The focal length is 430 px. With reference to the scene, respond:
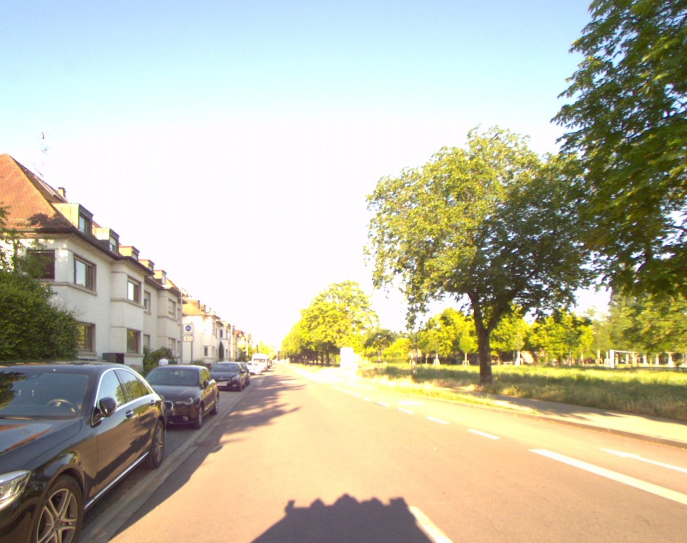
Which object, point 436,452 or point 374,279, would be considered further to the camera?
point 374,279

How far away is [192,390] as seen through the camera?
30.5 ft

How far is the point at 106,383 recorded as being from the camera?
14.1 ft

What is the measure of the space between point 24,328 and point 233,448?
5765mm

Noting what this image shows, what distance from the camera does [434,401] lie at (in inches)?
584

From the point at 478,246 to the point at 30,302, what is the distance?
1515 centimetres

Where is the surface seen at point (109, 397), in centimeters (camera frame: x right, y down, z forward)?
(-259, 135, 426)

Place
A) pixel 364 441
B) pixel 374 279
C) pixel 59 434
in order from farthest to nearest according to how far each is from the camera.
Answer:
1. pixel 374 279
2. pixel 364 441
3. pixel 59 434

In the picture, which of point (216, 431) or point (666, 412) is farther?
point (666, 412)

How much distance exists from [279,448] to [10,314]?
21.5 feet

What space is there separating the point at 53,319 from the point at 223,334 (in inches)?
2203

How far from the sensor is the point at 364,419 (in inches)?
436

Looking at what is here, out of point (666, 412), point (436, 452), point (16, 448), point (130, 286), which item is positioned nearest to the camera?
point (16, 448)

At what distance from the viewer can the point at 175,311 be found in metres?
33.8

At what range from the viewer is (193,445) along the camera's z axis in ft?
25.3

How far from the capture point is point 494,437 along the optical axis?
8.46m

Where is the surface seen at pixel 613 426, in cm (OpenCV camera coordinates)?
(557, 328, 927)

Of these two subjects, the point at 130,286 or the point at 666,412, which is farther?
the point at 130,286

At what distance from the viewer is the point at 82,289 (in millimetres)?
18527

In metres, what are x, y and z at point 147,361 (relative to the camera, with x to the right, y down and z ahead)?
(-12.31, 5.47, 24.91)

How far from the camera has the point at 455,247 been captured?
1833 centimetres

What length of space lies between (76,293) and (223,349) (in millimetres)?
45879

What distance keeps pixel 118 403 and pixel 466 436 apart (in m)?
6.86
